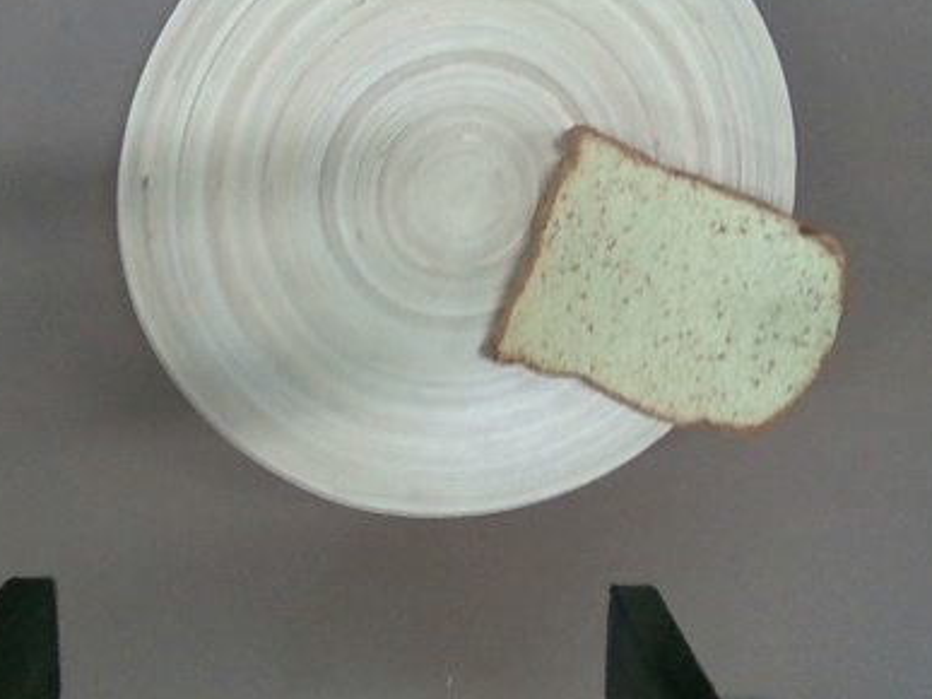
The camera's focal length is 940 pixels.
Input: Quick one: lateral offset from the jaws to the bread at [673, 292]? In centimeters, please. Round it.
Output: right: 13
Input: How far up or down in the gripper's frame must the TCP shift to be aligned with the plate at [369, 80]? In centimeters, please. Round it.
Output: up: 11
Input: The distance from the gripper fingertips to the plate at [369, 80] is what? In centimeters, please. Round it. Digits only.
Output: 28
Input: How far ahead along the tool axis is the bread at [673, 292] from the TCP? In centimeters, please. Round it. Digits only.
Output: 26
